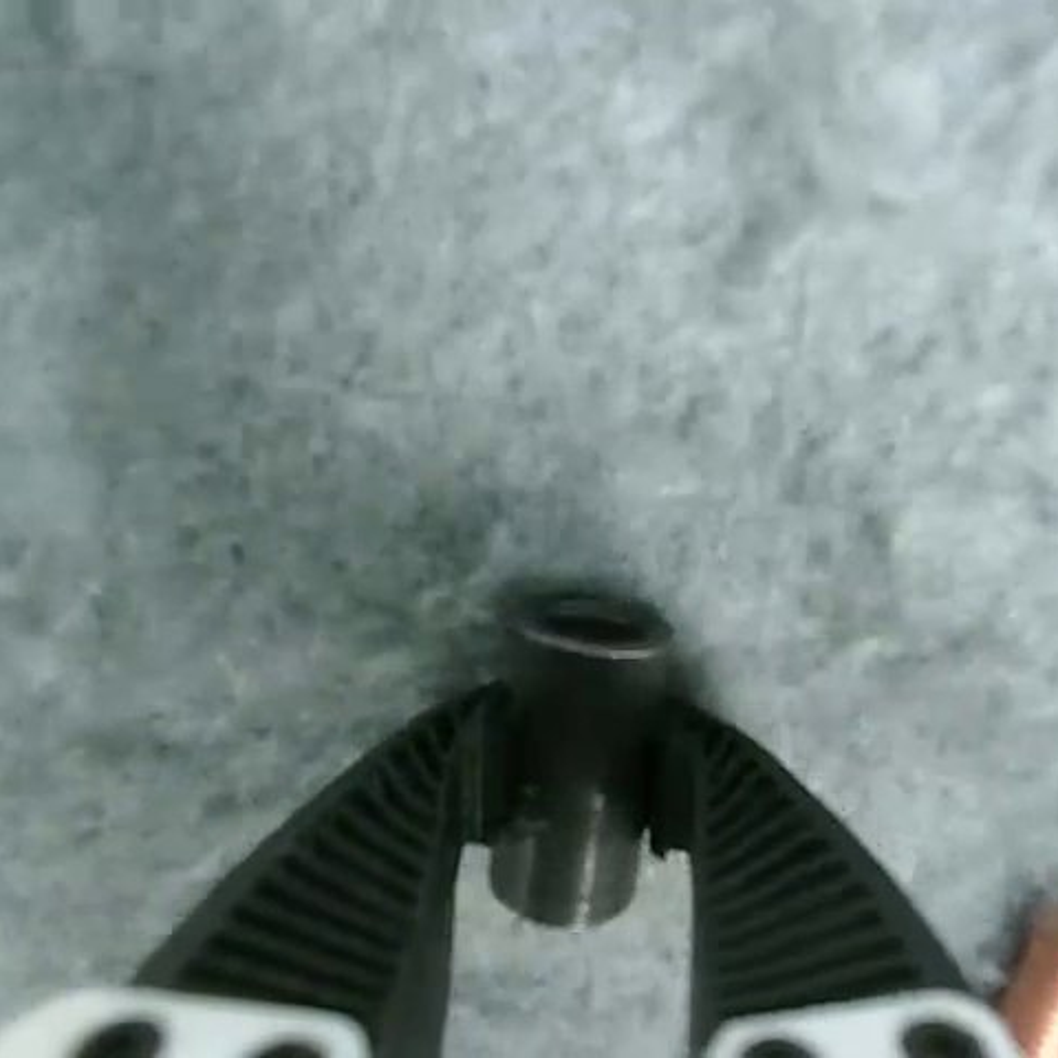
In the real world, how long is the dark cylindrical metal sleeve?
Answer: 3.6cm
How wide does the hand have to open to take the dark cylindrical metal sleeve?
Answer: 1.5cm
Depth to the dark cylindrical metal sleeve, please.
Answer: 10.1cm
